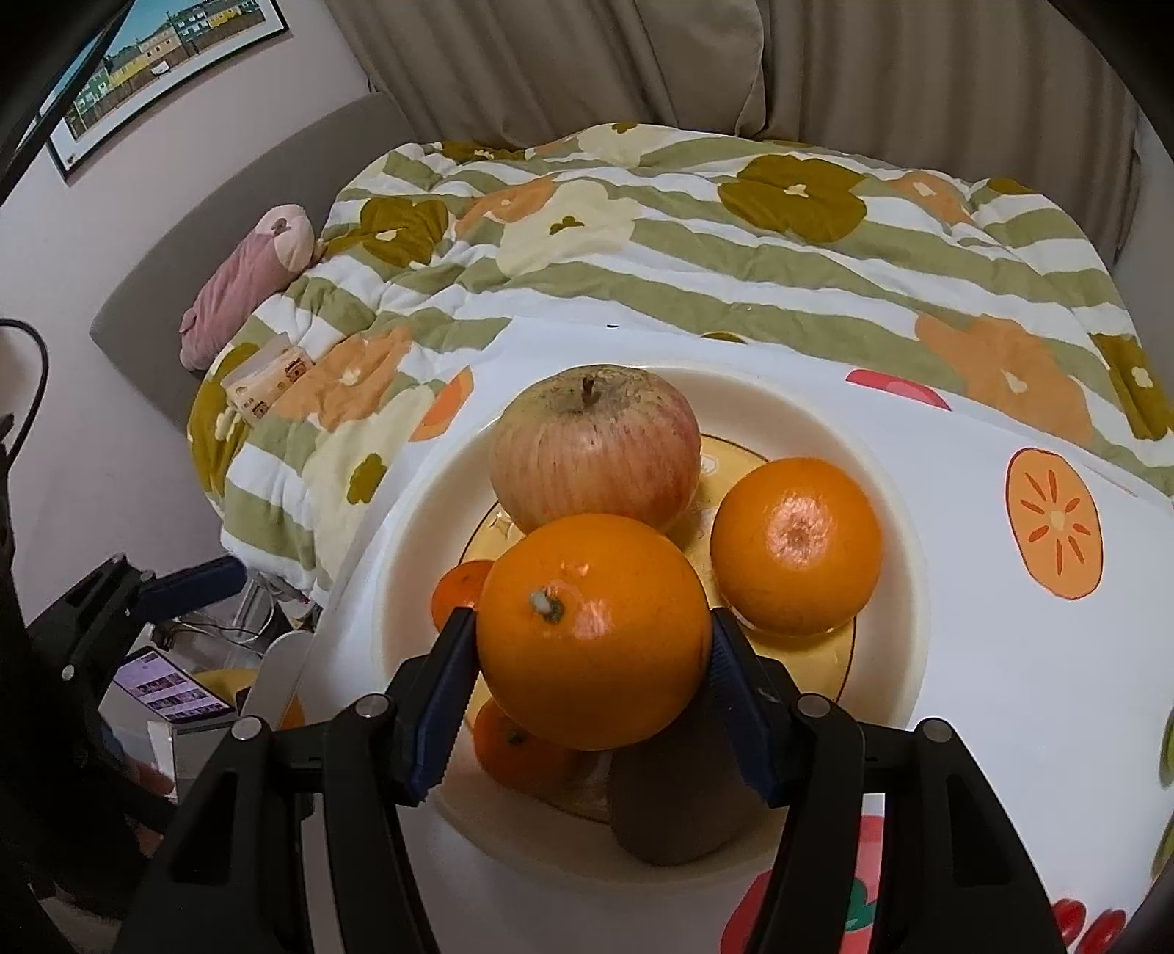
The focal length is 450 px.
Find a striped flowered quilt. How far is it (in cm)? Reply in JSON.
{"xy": [943, 282], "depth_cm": 41.7}
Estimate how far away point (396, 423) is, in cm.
54.8
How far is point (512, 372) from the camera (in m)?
0.253
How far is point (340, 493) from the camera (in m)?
0.515
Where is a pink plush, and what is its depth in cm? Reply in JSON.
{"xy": [275, 253], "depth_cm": 61.3}
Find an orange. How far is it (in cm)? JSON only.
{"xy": [593, 617], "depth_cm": 9.2}
